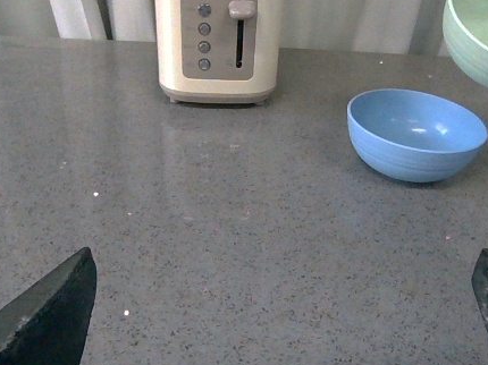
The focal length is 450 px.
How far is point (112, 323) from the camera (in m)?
0.299
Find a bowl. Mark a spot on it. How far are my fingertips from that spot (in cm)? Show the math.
Where the fingertips would meet: pixel (277, 265), depth ≈ 10.2 cm
Bowl: pixel (413, 135), depth ≈ 50.7 cm
Ahead = object depth − fingertip depth = 50.7 − 10.2 = 40.5 cm
Right of the fingertips ≈ 18.8 cm
Down from the fingertips ≈ -6.0 cm
Total distance = √(ahead² + right² + down²) = √(40.5² + 18.8² + (-6.0)²) = 45.1 cm
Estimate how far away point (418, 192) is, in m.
0.438
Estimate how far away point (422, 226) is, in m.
0.396
